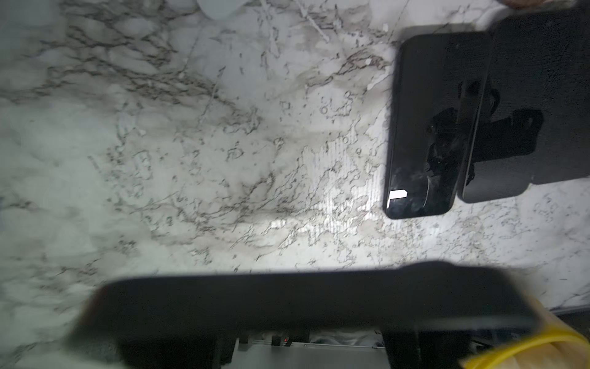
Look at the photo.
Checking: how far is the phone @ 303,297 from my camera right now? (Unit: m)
approx. 0.050 metres
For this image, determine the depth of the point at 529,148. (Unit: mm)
approx. 194 millimetres
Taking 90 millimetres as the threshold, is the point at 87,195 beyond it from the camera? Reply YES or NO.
YES
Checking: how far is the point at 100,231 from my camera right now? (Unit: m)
approx. 0.191 metres
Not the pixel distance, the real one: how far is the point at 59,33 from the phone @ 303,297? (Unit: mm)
approx. 223 millimetres
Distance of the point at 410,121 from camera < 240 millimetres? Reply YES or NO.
YES
